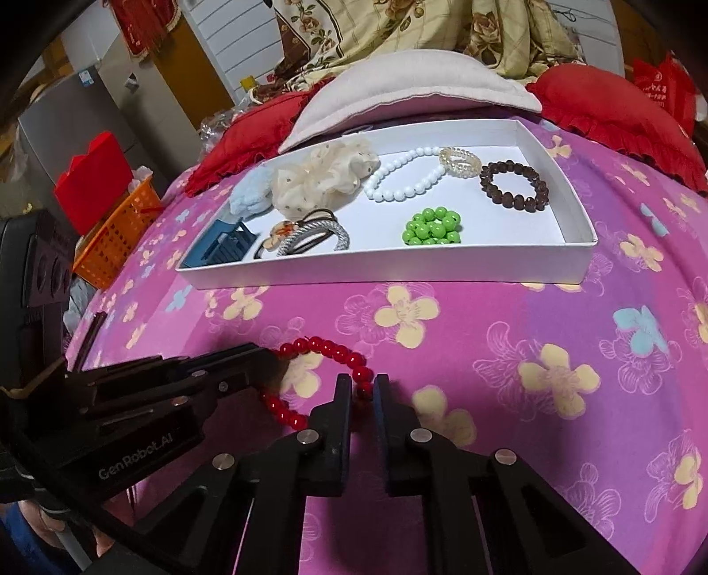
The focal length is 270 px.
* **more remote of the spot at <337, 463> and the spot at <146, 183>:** The spot at <146, 183>.
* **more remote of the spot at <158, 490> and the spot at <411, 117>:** The spot at <411, 117>.
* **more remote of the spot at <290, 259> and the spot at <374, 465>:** The spot at <290, 259>.
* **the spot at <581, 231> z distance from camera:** 115 millimetres.
